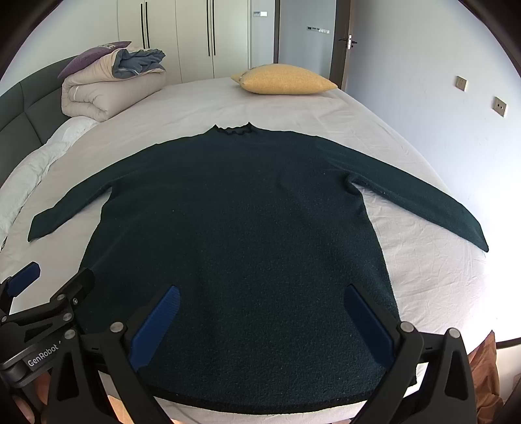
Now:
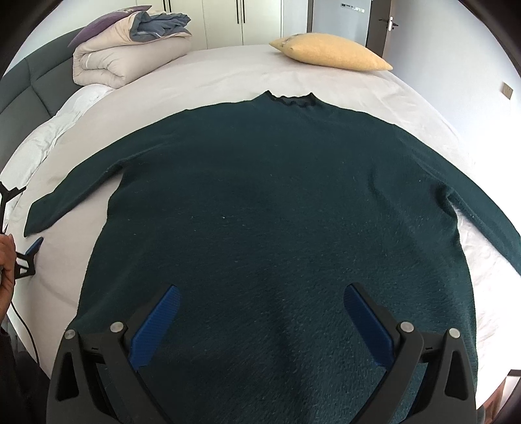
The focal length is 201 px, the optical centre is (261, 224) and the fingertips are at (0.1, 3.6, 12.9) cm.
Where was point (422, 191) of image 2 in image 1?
[326, 180]
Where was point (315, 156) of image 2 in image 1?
[237, 167]
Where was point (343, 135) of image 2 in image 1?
[264, 150]
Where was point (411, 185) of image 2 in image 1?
[316, 177]
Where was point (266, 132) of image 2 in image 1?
[207, 155]
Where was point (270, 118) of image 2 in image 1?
[213, 145]
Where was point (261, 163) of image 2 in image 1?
[199, 176]
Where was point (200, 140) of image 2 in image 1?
[162, 165]
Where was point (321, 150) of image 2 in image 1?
[243, 163]
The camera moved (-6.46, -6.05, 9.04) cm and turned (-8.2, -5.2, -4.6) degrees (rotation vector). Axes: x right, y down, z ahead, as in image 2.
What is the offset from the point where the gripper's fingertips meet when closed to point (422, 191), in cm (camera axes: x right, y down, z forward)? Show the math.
Same point in image 1: (326, 180)
Lens distortion: too large to triangulate
Estimated depth ≈ 19.1 cm
Right of the camera ≈ 20.4 cm
Down from the camera ≈ -4.2 cm
From the fingertips = (right, down, depth) - fingertips = (20.4, -4.2, 19.1) - (0.1, 3.6, 12.9) = (20.3, -7.8, 6.2) cm
Between the fingers? no
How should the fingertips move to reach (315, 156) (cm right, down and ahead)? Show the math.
Same point in image 1: (237, 167)
Lens distortion: too large to triangulate
Estimated depth ≈ 22.0 cm
Right of the camera ≈ 6.3 cm
Down from the camera ≈ -8.0 cm
From the fingertips = (right, down, depth) - fingertips = (6.3, -8.0, 22.0) - (0.1, 3.6, 12.9) = (6.2, -11.6, 9.1) cm
Between the fingers? no
